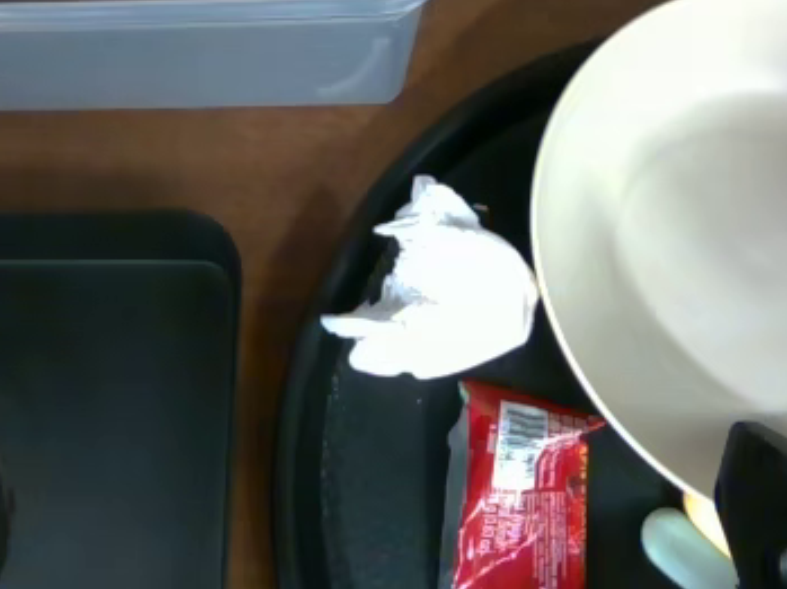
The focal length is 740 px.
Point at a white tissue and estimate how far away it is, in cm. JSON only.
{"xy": [449, 314], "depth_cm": 25.8}
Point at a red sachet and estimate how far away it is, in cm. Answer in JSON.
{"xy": [515, 513], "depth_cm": 25.9}
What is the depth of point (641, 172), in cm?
31.1
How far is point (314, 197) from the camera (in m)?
0.314
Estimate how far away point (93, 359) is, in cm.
29.1
